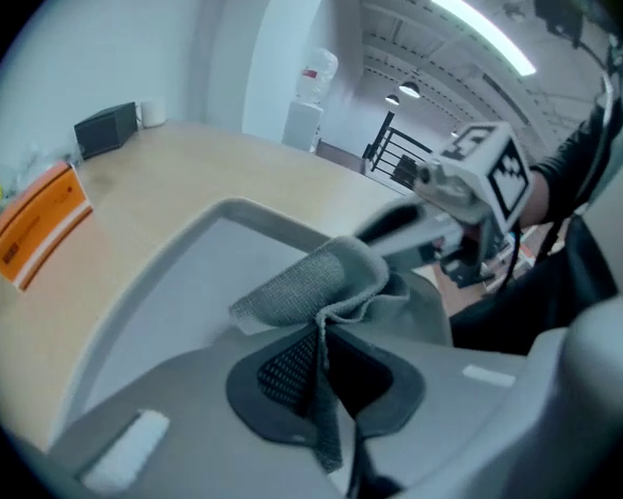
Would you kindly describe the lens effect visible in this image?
Wide-angle fisheye distortion with dark corners

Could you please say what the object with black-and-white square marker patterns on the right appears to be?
A hand-held gripper device

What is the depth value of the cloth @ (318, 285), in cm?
Approximately 12.1 centimeters

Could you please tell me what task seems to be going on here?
Two grippers appear to be handling a grey cloth over a tray.

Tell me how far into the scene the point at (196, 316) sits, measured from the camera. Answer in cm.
Approximately 9.6 centimeters

